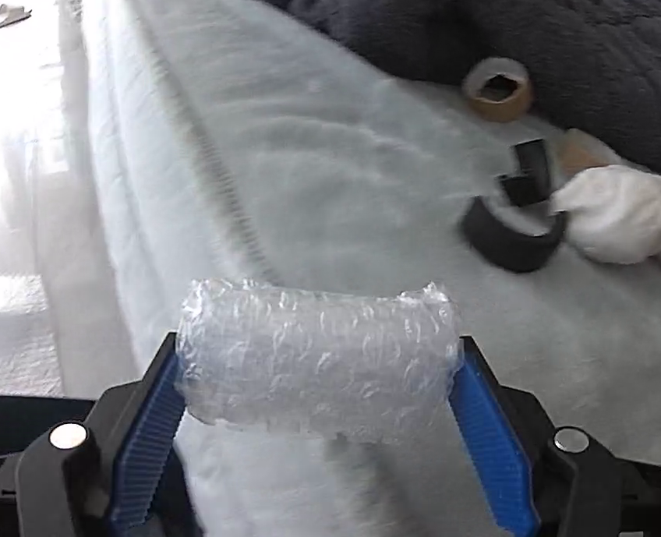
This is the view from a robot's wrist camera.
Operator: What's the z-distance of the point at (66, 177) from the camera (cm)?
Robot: The point at (66, 177) sits about 79.8 cm away.
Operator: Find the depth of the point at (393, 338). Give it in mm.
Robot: The point at (393, 338) sits about 112 mm away.
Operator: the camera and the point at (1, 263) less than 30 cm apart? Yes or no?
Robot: No.
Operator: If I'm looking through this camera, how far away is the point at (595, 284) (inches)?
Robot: It's roughly 7.9 in from the lens.
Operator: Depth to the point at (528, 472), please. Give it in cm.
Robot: 7.4 cm from the camera.
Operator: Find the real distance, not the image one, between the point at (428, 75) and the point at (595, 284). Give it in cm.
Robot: About 20.4 cm apart.
